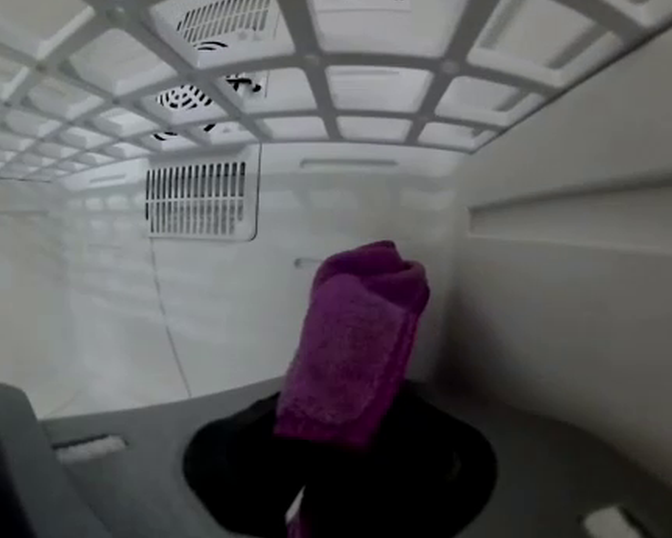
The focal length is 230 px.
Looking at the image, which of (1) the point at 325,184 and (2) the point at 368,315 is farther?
(1) the point at 325,184

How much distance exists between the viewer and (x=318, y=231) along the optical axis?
13.2cm

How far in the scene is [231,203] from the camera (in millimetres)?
137

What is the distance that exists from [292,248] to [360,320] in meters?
0.067

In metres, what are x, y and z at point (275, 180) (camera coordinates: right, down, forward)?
(-0.036, -0.052, 0.131)

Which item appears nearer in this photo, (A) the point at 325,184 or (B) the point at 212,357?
(A) the point at 325,184

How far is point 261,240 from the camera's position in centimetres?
13.8

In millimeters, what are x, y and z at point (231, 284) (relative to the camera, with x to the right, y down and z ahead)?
(-67, 10, 144)

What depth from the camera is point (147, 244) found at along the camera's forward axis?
149mm

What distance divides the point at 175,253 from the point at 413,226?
0.157m

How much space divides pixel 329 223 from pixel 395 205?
0.038 metres

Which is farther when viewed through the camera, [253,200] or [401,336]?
[253,200]

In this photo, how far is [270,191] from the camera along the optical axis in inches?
5.22

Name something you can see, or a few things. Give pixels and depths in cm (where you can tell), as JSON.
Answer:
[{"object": "vent grille", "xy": [201, 197], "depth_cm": 13.9}, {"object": "wire shelf", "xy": [304, 24]}, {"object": "side wall", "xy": [616, 304]}]

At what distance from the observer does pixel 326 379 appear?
0.077 meters

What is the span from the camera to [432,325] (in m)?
0.130

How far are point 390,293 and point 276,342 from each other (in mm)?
85

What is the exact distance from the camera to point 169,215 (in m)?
0.144
